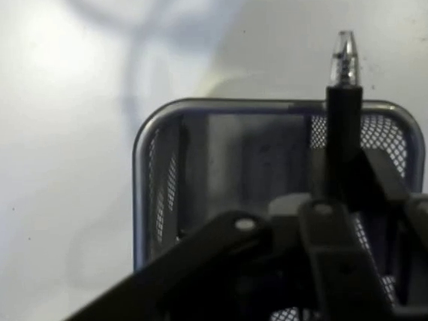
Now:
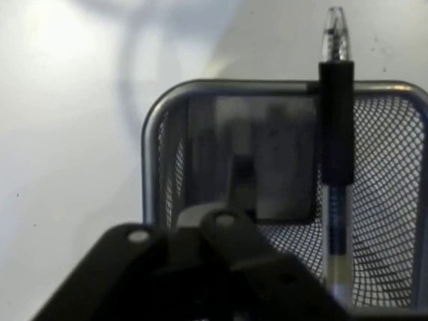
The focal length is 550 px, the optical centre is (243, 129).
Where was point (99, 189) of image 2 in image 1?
[94, 203]
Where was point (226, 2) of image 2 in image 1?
[220, 21]
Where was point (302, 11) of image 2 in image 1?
[295, 30]
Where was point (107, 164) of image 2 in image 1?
[102, 178]
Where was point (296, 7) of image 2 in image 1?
[288, 26]
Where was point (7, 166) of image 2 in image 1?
[4, 179]
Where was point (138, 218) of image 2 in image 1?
[132, 231]
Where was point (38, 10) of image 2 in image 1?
[37, 28]
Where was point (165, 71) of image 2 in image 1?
[160, 87]
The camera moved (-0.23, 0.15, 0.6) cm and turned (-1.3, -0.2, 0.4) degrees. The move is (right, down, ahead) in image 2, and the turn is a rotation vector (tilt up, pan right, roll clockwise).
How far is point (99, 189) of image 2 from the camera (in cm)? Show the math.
In image 1: (94, 203)
Lens distortion: small
Without the rotation = (94, 203) rotated by (1.3, 0.2, -0.4) degrees = (97, 191)
Parallax in x = 97 - 99 = -2 px, too small to triangulate
Depth by eye ≈ 28.1 cm
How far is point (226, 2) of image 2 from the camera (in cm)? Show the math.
In image 1: (220, 21)
Lens distortion: small
Without the rotation = (220, 21) rotated by (1.3, 0.2, -0.4) degrees = (221, 8)
Parallax in y = 8 - 2 = 6 px, too small to triangulate
Depth by eye ≈ 27.2 cm
